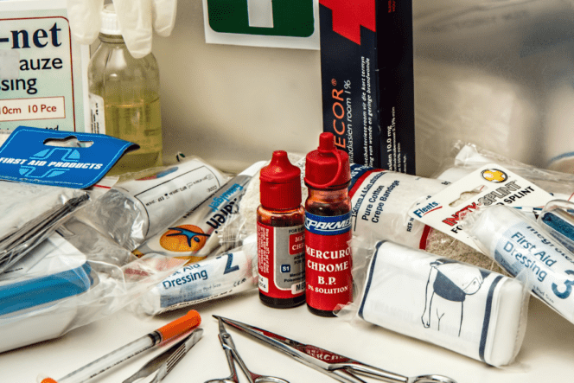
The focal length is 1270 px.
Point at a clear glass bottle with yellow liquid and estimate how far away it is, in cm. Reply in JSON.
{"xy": [126, 97], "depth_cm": 76.1}
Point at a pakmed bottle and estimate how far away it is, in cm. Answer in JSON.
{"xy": [327, 228], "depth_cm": 61.7}
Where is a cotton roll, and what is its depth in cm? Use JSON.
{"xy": [444, 303], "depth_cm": 59.6}
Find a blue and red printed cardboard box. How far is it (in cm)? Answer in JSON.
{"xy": [367, 36], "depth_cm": 68.6}
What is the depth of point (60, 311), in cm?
61.2
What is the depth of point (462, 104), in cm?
73.0
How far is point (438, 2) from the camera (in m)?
0.713
